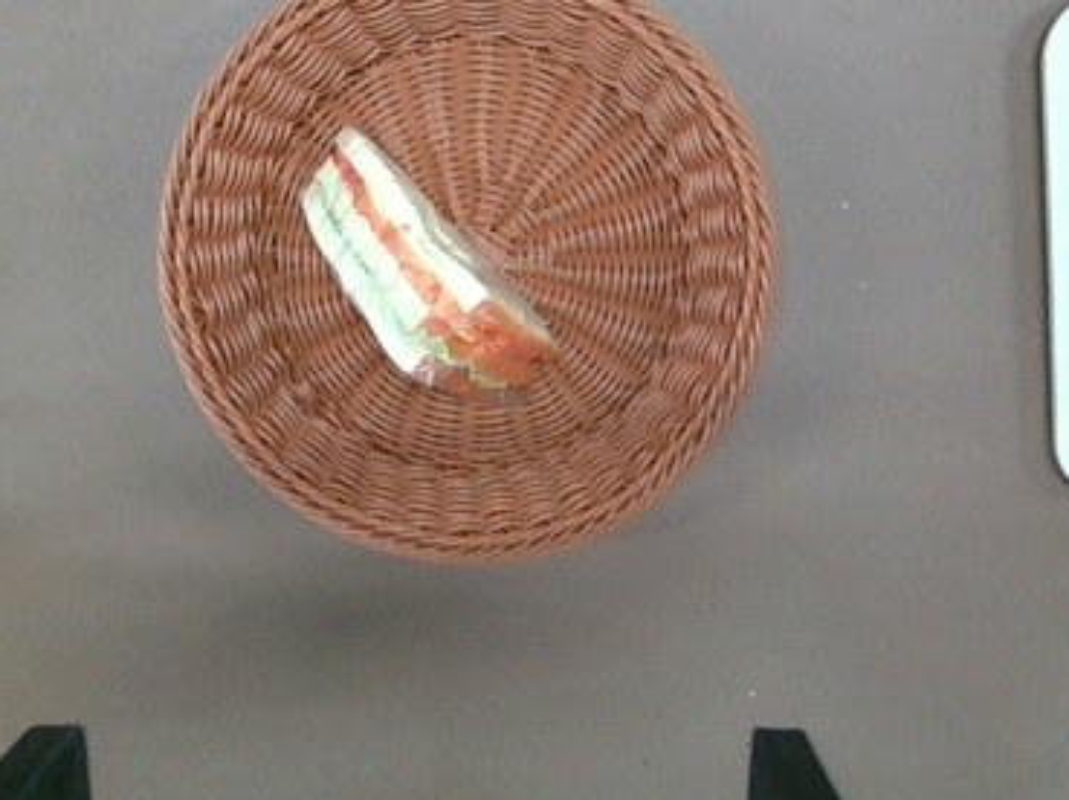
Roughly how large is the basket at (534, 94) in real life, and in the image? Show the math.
Actual span ≈ 29.0 cm
Opposite edges: (248, 35), (684, 472)
Span in the image = √((684 − 248)² + (472 − 35)²) = 617 px
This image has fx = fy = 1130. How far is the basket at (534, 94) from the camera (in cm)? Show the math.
Distance = focal length × actual span ÷ span in the image = 1130 × 29.0 ÷ 617 = 53.1 cm
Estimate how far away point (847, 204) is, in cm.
58.3
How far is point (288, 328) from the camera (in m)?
0.581
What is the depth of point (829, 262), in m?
0.588
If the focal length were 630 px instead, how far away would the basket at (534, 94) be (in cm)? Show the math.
Distance = focal length × actual span ÷ span in the image = 630 × 29.0 ÷ 617 = 29.6 cm
